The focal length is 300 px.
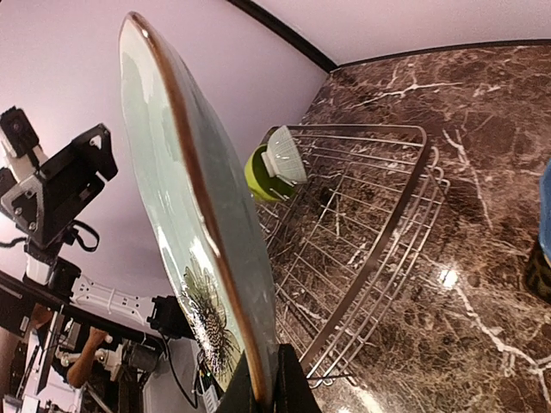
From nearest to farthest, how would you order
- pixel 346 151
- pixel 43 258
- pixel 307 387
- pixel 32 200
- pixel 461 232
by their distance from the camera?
pixel 307 387, pixel 32 200, pixel 461 232, pixel 43 258, pixel 346 151

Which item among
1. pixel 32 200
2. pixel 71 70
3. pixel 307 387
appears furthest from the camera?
pixel 71 70

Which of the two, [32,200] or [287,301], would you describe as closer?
[32,200]

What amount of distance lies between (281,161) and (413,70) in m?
0.299

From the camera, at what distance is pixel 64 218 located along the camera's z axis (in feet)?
0.871

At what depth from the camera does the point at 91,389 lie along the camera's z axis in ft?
8.586

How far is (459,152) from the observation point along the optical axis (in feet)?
1.043

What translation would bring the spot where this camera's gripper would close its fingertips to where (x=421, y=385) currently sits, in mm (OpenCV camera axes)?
(156, 130, 140)

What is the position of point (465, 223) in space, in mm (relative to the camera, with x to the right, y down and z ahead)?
(220, 18, 278)

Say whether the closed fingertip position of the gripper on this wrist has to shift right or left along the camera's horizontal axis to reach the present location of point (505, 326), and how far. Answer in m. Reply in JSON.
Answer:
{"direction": "right", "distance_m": 0.218}

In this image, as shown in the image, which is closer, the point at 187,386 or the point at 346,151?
the point at 346,151

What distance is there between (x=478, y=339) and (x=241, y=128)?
703mm

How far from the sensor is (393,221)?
0.788 ft

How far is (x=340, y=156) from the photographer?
54.0cm

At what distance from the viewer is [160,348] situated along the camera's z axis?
84.3 centimetres

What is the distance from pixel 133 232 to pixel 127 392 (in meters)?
3.911

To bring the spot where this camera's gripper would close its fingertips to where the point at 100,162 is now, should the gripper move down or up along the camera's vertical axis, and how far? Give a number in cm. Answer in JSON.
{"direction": "up", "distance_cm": 10.2}

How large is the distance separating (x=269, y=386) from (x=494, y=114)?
0.397 metres

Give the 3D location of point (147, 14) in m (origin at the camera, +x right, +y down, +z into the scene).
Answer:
(-0.305, -0.491, 0.598)

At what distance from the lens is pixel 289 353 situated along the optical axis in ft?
0.280

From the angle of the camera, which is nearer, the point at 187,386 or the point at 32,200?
the point at 32,200

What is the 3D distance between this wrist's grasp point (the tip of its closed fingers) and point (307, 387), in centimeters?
2.9

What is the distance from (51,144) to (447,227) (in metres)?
0.837

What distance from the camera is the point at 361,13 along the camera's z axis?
19.20 inches

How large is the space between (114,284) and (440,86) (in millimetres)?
882

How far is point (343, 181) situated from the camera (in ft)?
1.640

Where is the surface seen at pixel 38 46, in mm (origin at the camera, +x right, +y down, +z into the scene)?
(-582, -409, 513)
